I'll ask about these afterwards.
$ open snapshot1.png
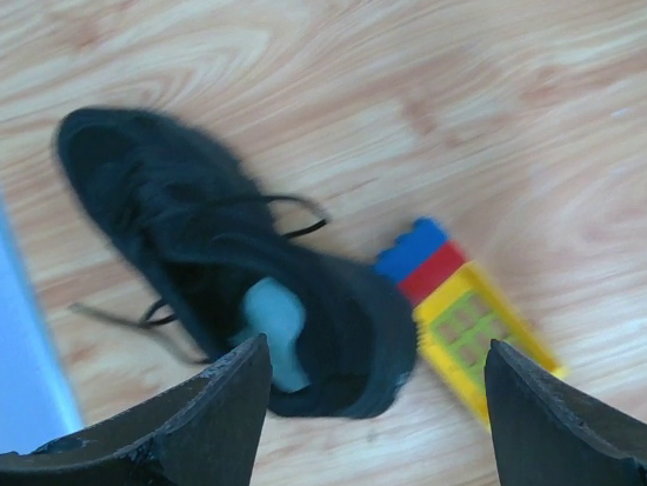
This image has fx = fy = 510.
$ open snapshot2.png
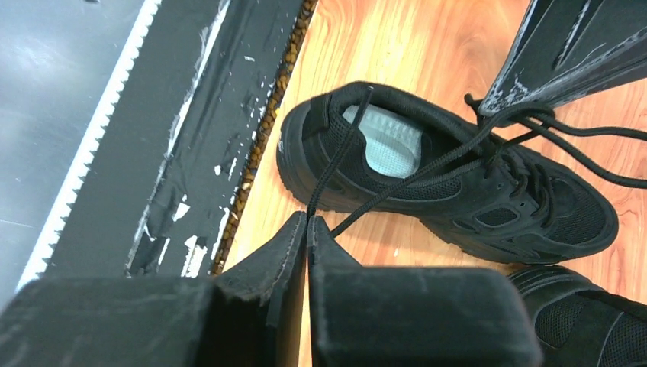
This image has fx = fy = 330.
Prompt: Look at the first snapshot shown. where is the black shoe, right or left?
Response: Left.

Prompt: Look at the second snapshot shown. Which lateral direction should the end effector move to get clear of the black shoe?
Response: Left.

